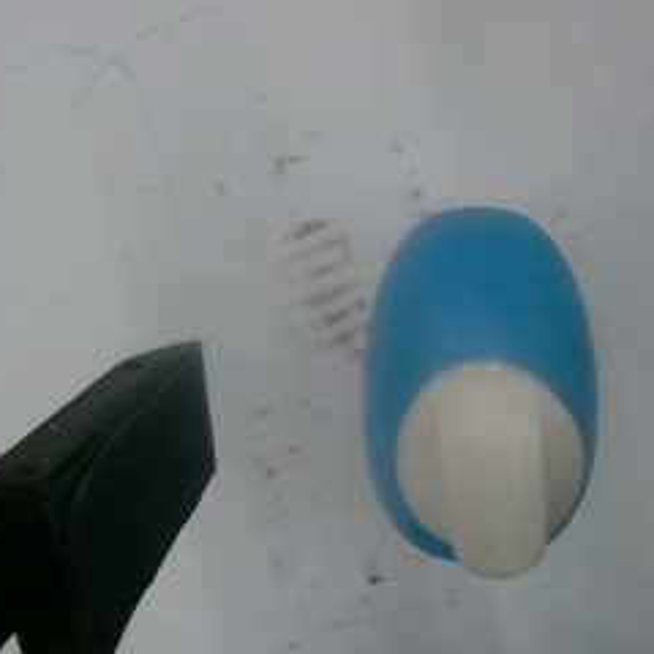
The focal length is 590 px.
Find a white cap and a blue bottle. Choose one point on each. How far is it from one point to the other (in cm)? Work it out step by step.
White cap: at (491, 459), depth ≈ 9.6 cm
Blue bottle: at (478, 361), depth ≈ 11.0 cm
Gap across the image ≈ 1.5 cm
Depth gap = 11.0 - 9.6 = 1.4 cm
Distance = sqrt(gap across the image^2 + depth gap^2) = sqrt(1.5^2 + 1.4^2) = 2.1 cm
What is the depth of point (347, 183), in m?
0.288
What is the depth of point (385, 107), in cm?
28.4
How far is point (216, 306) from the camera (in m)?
0.297
